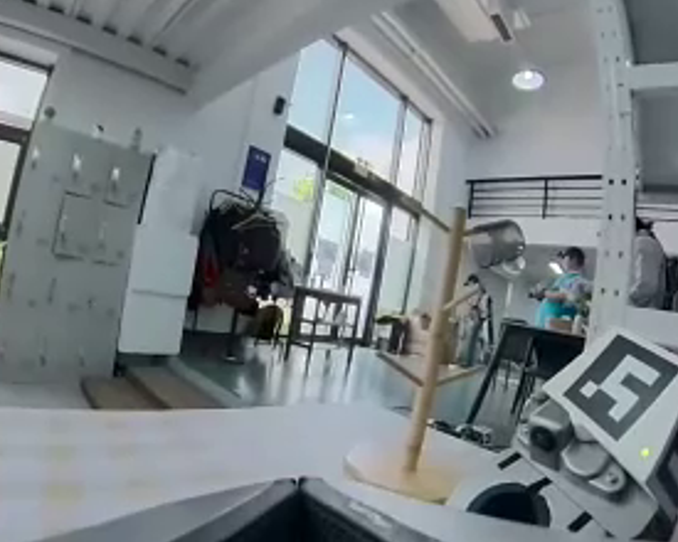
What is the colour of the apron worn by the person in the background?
The apron is light blue.
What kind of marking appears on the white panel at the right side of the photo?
The panel bears a black and white square fiducial marker.
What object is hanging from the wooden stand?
A shiny metal cup hangs from an upper peg of the wooden stand.
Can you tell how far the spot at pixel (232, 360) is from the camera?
307 cm
